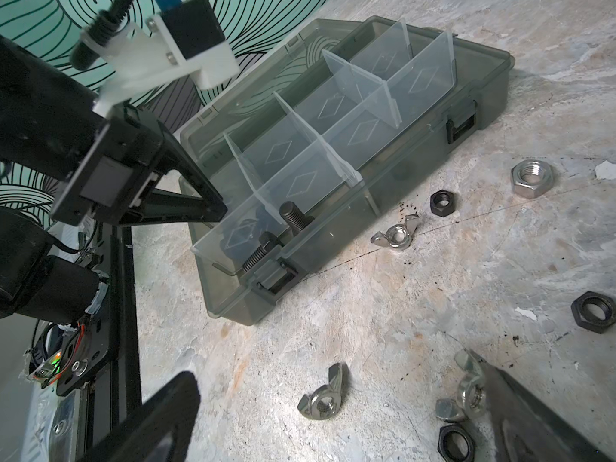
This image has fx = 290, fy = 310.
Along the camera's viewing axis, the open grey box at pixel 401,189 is 23.7cm out.
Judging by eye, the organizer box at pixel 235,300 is 22.5cm from the camera.
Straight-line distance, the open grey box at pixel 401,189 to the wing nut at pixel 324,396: 15.6cm.
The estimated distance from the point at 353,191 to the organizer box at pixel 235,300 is 11.6cm.
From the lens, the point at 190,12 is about 18.2cm away.
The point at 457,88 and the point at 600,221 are 17.1cm apart.
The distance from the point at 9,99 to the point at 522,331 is 30.0cm.
